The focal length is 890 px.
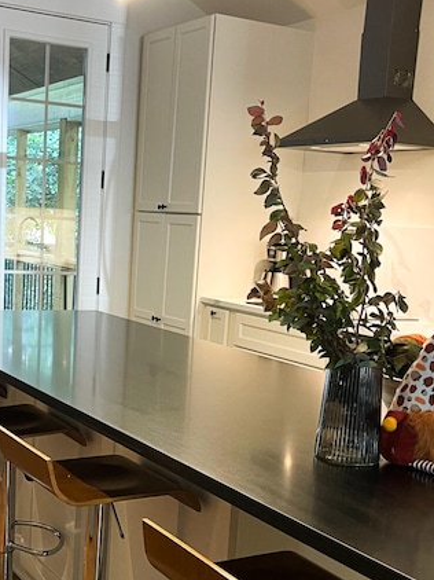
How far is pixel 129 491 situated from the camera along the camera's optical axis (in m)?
2.05

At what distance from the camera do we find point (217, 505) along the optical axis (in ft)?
6.72

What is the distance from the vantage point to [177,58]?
5367mm

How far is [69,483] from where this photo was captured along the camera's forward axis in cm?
198

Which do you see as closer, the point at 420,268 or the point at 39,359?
the point at 39,359

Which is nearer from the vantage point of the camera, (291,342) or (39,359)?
(39,359)

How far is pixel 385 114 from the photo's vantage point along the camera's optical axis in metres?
4.56

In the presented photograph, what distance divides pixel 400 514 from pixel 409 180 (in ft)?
11.8

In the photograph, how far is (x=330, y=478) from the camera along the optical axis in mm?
1563

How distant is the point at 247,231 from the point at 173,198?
48cm

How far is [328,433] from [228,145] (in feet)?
12.3

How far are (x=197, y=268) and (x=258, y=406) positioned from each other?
9.98ft

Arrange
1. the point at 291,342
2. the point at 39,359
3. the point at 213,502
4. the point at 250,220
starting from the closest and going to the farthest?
the point at 213,502 < the point at 39,359 < the point at 291,342 < the point at 250,220

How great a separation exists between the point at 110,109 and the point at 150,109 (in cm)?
25

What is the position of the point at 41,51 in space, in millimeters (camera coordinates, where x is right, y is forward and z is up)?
(-1042, 5374, 1405)

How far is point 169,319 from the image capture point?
17.9 ft

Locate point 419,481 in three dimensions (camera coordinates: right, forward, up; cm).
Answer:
(36, 160, -34)

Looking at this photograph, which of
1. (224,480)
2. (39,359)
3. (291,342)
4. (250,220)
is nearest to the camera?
(224,480)

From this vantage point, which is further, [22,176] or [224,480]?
[22,176]

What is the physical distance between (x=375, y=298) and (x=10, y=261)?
4110 millimetres

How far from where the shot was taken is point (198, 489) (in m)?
2.11

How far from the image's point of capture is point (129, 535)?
7.99 ft

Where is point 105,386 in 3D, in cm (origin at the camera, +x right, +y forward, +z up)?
(-29, 230, -25)
